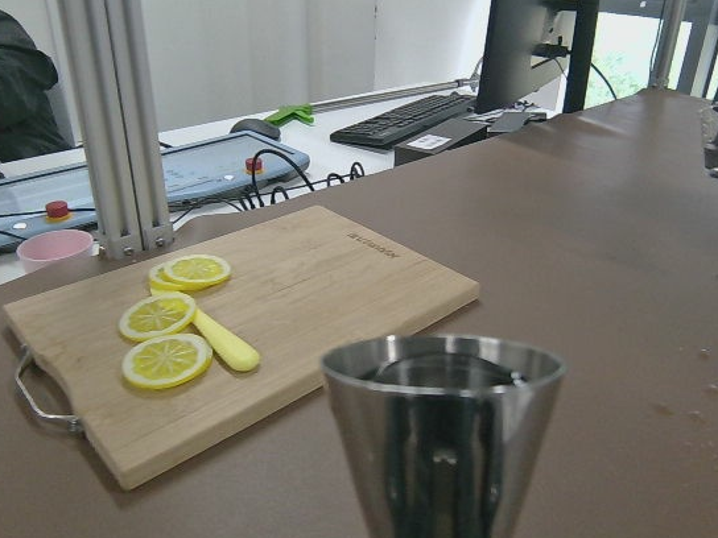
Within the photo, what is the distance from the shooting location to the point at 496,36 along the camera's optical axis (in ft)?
3.130

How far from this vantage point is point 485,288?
1.904 ft

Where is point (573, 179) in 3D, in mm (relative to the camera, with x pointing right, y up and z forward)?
(299, 124, 841)

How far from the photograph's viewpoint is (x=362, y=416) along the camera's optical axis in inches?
5.17

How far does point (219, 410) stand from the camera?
1.337 ft

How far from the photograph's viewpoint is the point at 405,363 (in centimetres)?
17.5

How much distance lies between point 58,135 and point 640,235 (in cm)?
127.4

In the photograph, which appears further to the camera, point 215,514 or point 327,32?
point 327,32

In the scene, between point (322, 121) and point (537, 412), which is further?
point (322, 121)

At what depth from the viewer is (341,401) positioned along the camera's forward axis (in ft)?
0.451

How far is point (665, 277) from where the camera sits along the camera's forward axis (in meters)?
0.599

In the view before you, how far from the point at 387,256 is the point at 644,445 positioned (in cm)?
28.6

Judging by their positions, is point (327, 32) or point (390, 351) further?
point (327, 32)

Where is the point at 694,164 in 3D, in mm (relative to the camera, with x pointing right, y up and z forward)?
(507, 158, 903)

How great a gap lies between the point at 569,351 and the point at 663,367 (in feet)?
0.235

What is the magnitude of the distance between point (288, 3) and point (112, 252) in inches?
88.64

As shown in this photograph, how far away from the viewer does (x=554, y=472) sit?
0.382 metres

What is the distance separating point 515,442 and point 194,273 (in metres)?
0.457

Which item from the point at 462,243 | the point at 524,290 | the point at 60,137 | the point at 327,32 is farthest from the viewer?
the point at 327,32

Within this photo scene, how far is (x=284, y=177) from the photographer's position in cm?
108.9

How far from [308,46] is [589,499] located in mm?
2564

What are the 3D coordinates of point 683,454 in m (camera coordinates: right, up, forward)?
(0.212, -0.121, 0.395)

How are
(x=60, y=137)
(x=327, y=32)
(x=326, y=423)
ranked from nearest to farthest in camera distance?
1. (x=326, y=423)
2. (x=60, y=137)
3. (x=327, y=32)
